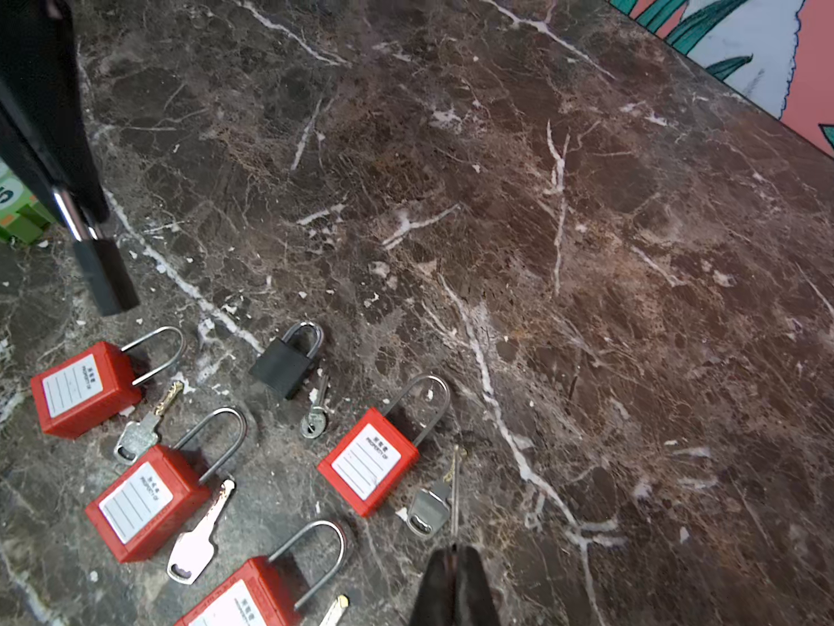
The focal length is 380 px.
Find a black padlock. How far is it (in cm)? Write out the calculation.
Location: (282, 366)
Opposite edges: (268, 386), (315, 323)
Span in pixels = sqrt((315 - 268)**2 + (386 - 323)**2) = 79 px
True span ~ 5.2 cm
Distance = focal length * true span / span in pixels = 380 * 5.2 / 79 = 25.0 cm
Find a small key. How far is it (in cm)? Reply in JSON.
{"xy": [192, 552], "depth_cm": 21.8}
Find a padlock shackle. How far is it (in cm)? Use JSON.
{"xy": [316, 524], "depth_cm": 21.5}
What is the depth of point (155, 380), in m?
0.258
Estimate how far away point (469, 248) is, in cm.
29.7
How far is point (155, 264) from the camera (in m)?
0.291
